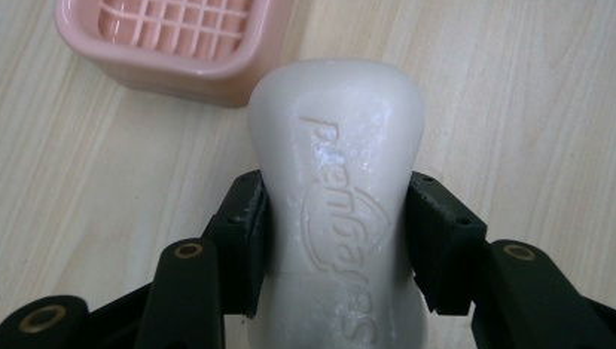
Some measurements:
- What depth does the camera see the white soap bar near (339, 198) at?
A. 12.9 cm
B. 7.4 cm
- B.
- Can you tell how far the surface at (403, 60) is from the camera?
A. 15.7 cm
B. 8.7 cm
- A.
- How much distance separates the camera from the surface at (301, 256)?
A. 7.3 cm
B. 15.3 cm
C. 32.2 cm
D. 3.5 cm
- A.
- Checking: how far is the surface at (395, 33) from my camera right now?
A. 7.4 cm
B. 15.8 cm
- B.
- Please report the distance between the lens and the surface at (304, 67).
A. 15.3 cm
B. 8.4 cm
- B.
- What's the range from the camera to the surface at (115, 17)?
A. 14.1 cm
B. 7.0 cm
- A.
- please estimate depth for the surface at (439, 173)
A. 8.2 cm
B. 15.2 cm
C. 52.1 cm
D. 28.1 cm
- B.
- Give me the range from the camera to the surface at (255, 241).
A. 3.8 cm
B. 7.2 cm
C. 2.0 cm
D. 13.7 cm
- B.
